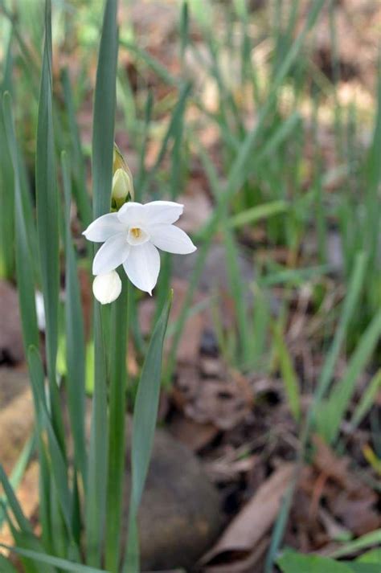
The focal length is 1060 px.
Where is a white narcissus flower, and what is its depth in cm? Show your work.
Pixel: (138, 240)
Endpoints: (94, 257), (178, 227)
Span in pixels = √((178 − 94)² + (257 − 227)²) = 89 px
True span ≈ 2.9 cm
Depth = focal length × true span / span in pixels = 1060 × 2.9 / 89 = 34.5 cm
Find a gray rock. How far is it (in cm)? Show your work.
Pixel: (175, 509)
Endpoints: (175, 439), (175, 566)
Span in pixels = 566 − 439 = 127 px
True span ≈ 6.4 cm
Depth = focal length × true span / span in pixels = 1060 × 6.4 / 127 = 53.4 cm
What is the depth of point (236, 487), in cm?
60.3
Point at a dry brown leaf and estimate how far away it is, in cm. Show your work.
Pixel: (254, 516)
Endpoints: (206, 564), (294, 464)
Span in pixels = √((294 − 206)² + (564 − 464)²) = 133 px
True span ≈ 7.0 cm
Depth = focal length × true span / span in pixels = 1060 × 7.0 / 133 = 55.8 cm
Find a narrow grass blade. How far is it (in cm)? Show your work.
Pixel: (73, 335)
Endpoints: (63, 152), (85, 482)
Span in pixels = √((85 − 63)² + (482 − 152)²) = 331 px
True span ≈ 13.0 cm
Depth = focal length × true span / span in pixels = 1060 × 13.0 / 331 = 41.6 cm
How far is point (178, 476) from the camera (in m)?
0.55
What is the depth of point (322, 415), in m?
0.60
